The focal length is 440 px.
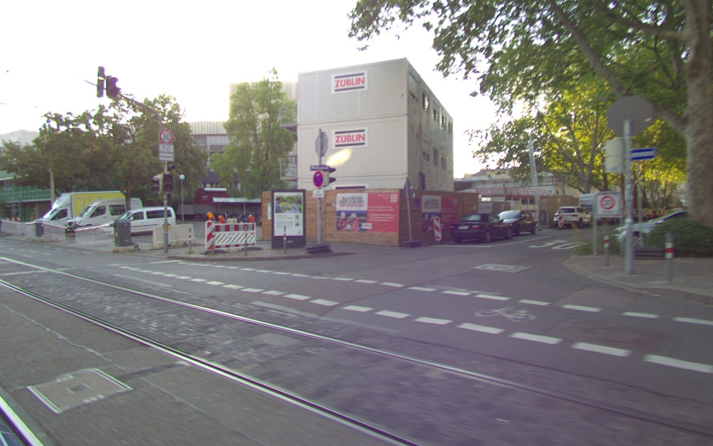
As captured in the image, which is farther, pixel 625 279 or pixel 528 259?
pixel 528 259

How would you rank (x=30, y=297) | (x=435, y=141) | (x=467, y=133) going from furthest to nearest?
1. (x=467, y=133)
2. (x=435, y=141)
3. (x=30, y=297)

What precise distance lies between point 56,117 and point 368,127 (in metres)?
21.4

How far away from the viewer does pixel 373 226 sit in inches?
791

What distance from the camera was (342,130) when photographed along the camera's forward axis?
893 inches

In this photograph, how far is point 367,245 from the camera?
19948 millimetres

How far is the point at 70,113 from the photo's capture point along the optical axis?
94.6ft

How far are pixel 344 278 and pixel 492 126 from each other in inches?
2044

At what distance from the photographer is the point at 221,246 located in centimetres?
1667

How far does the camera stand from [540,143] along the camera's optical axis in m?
47.1

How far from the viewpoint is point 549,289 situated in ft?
27.4

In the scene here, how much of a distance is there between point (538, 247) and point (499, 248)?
1.84 m

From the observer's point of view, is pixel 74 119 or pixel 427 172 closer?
pixel 427 172

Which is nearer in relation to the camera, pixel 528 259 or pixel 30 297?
pixel 30 297

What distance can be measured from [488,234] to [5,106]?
94.0 ft

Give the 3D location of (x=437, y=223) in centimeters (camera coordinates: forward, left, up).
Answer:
(2123, -386, -3)

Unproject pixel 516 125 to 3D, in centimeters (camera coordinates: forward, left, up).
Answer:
(5386, -1946, 1147)

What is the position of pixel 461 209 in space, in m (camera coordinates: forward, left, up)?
(23.54, -5.55, 0.71)

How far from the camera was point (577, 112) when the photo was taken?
168 ft

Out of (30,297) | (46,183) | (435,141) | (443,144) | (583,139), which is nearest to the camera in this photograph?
(30,297)

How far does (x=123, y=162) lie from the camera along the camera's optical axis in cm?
2880

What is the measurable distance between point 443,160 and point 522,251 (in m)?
16.5

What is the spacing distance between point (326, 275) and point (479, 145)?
43.9m
